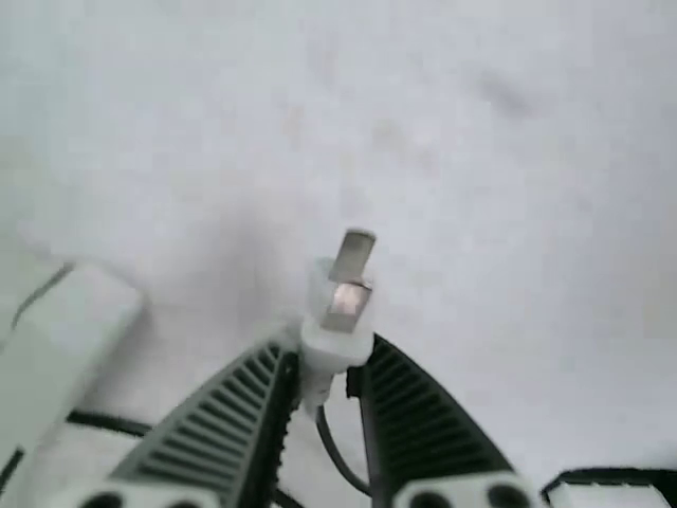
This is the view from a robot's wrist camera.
<question>How much is the distance from pixel <272, 455> to pixel <660, 218>, in centimeters?</question>
<answer>13.7</answer>
<question>Range to pixel <625, 312>, in centimeters?</question>
<answer>17.5</answer>
<question>What's the depth of pixel <272, 455> in this frame, in centimeters?</question>
<answer>9.4</answer>
<question>Does pixel <363, 79> or pixel <581, 183> sit farther from the camera?</question>
<answer>pixel <581, 183></answer>
<question>Answer this for the image: pixel <578, 394> closer to the camera than pixel <660, 218>? Write 1 for yes and 0 for no.</question>
<answer>0</answer>
<question>Estimate the distance that separates pixel <457, 327> and pixel <625, 312>. [centimeters]</question>
<answer>6.3</answer>
<question>Quick one: depth of pixel <457, 327>, in centimeters?</question>
<answer>16.8</answer>
